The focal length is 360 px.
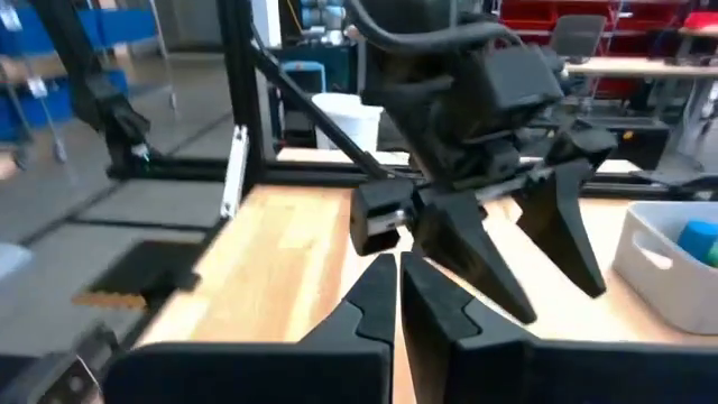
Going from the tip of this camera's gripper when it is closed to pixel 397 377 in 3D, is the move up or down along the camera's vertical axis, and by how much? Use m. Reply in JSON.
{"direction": "down", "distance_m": 0.132}

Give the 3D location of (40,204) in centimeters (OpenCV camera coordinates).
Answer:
(-199.2, 0.4, 223.0)

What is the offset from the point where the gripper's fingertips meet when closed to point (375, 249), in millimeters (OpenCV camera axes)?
(-1, 11, 127)

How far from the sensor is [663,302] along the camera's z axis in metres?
0.370

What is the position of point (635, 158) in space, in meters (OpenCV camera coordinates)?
(1.690, -0.279, 2.202)

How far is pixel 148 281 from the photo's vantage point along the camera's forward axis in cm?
41.1

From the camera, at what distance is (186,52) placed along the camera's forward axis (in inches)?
184.68

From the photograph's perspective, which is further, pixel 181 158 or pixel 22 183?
pixel 22 183

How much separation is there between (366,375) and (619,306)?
18.25 inches

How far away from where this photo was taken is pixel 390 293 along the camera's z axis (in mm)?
77

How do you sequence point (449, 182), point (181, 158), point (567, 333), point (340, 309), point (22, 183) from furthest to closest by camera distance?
point (22, 183) > point (181, 158) > point (567, 333) > point (449, 182) > point (340, 309)

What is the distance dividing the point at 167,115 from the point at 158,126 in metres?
0.325

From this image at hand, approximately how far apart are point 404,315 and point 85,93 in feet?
2.318

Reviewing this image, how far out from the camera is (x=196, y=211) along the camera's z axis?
7.116ft

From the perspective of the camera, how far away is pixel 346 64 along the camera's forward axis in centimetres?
245.5

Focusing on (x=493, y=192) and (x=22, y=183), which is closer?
(x=493, y=192)

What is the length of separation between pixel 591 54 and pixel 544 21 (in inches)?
20.96

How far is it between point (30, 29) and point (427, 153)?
355.1 centimetres

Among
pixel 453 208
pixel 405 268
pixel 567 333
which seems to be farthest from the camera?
pixel 567 333

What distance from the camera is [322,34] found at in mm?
2432

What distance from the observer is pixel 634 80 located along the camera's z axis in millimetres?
3428

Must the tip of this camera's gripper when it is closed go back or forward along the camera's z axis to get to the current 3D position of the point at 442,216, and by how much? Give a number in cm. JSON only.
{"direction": "forward", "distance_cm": 9.0}

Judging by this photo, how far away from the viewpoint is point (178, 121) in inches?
138.23

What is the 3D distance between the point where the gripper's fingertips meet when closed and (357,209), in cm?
9.5

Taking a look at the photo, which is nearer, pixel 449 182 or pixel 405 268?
pixel 405 268

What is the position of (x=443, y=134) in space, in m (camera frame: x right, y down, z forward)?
(0.053, -0.045, 0.233)

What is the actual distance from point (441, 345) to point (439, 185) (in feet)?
0.528
